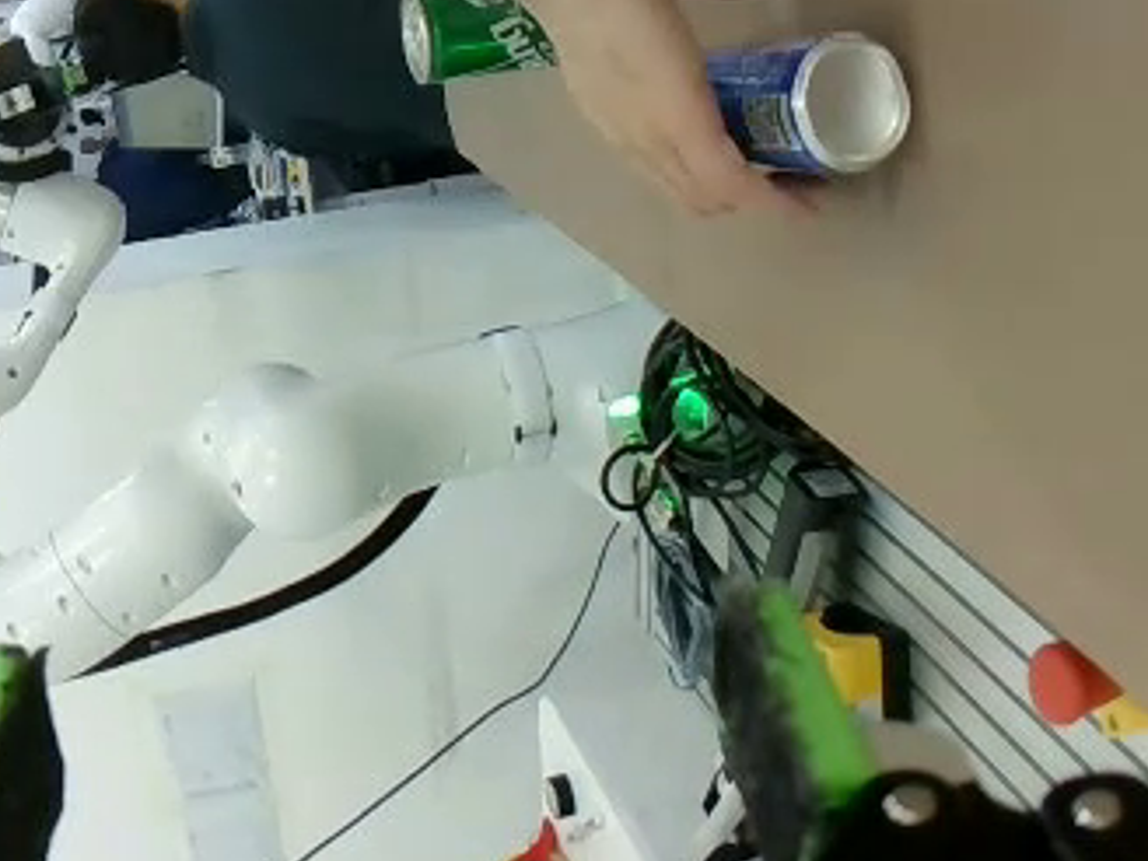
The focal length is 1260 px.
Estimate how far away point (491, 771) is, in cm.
232.9
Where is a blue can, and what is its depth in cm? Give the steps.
Location: (820, 103)
Edge pixels: (802, 41), (824, 180)
Size in the image = √((824 − 802)² + (180 − 41)²) = 141 px
True size ≈ 5.3 cm
Distance from the camera = focal length × true size ÷ size in the image = 1260 × 5.3 ÷ 141 = 47.4 cm
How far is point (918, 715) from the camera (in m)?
0.749
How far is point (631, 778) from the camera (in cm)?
108.6
